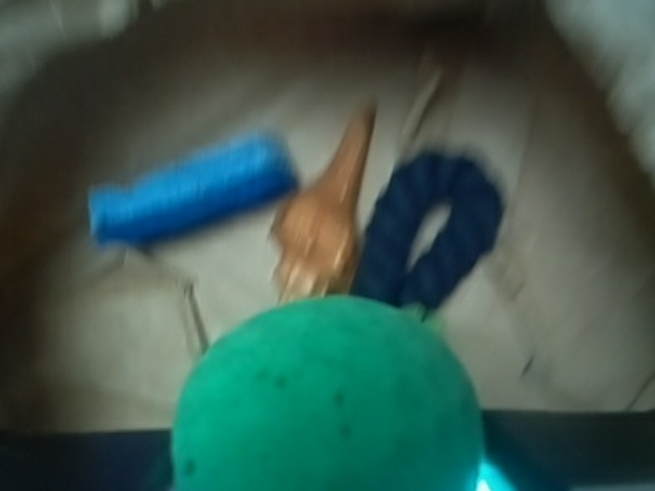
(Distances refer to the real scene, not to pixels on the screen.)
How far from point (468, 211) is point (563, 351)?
6.0cm

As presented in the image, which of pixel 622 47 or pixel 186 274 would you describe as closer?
pixel 622 47

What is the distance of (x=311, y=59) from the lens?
211 millimetres

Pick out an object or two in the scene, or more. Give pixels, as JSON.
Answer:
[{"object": "green ball", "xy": [326, 470]}]

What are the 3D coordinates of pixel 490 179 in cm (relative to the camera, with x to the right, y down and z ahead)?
(5.7, -2.3, 19.4)

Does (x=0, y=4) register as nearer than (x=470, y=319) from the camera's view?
Yes

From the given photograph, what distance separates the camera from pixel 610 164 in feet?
0.65

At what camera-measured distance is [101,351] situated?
0.21m

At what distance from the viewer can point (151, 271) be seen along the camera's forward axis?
20.7cm

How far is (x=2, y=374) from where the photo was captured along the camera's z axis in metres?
0.21

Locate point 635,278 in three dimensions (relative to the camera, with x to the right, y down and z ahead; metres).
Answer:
(0.110, 0.011, 0.195)

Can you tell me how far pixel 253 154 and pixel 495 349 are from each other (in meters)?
0.11

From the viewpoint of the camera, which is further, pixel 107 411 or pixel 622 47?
pixel 107 411

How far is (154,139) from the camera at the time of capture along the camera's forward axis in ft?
0.69

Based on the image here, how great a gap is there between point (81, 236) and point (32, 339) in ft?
0.15

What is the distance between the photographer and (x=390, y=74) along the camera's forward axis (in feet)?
0.69

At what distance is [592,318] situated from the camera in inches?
7.69
